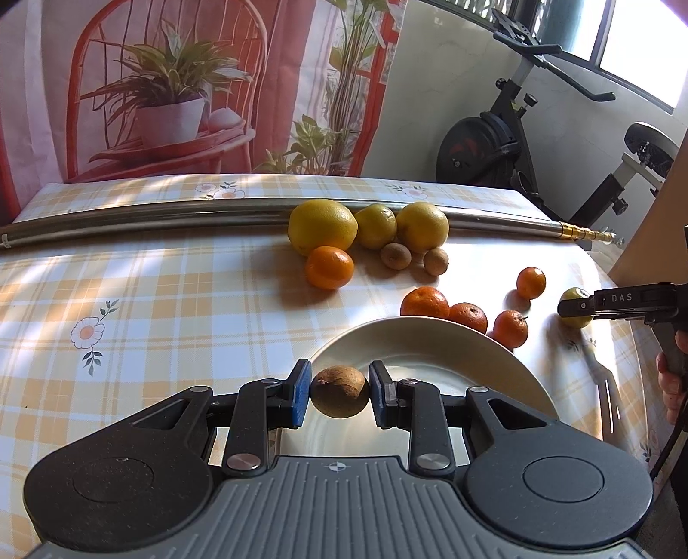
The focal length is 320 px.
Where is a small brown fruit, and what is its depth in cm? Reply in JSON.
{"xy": [340, 389], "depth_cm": 13.3}
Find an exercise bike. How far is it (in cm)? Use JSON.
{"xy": [483, 150], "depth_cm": 111.3}
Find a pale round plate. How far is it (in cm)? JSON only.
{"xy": [445, 354], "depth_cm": 23.0}
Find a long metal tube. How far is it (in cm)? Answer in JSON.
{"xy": [161, 216], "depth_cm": 27.6}
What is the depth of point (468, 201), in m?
0.490
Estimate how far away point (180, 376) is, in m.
0.189
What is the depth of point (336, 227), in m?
0.273
